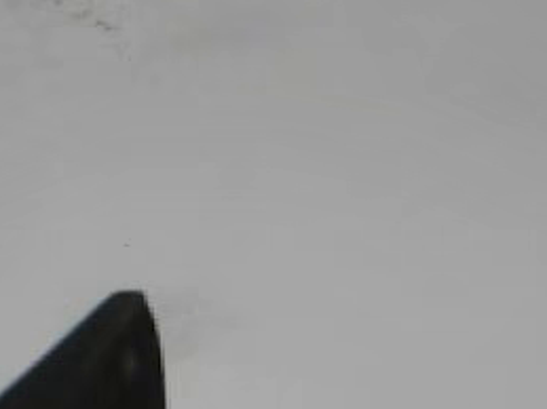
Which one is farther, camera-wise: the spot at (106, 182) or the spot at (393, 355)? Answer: The spot at (106, 182).
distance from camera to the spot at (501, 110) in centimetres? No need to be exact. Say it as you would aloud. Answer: Forty-two centimetres.
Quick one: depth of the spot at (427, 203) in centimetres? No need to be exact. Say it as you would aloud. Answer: Forty centimetres.
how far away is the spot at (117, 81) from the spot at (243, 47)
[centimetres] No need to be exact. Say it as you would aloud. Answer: Six centimetres.
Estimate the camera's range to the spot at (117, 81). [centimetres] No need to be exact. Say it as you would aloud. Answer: Forty-six centimetres.
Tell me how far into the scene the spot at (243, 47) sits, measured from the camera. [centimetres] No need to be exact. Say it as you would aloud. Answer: Forty-six centimetres.
